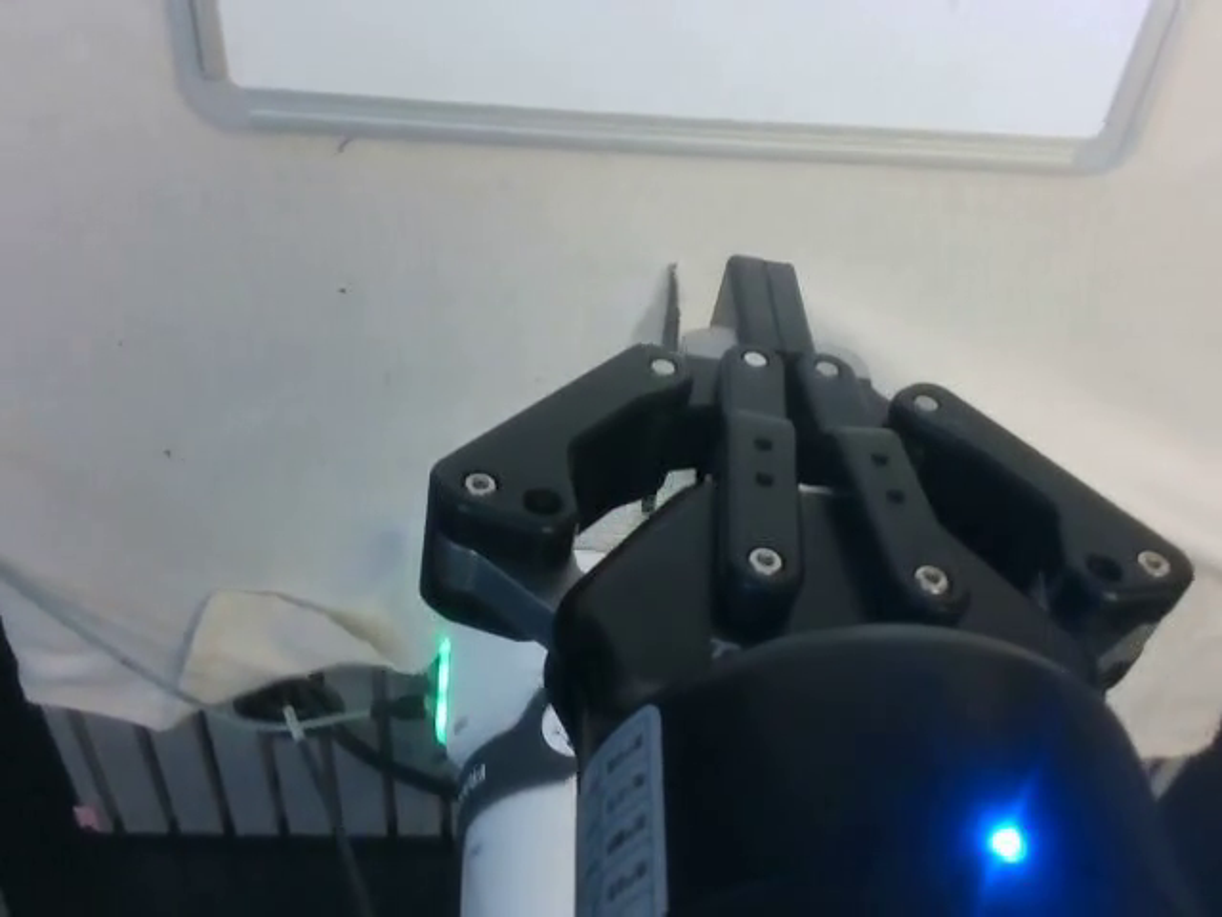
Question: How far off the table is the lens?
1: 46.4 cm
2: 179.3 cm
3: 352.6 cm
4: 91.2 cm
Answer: 1

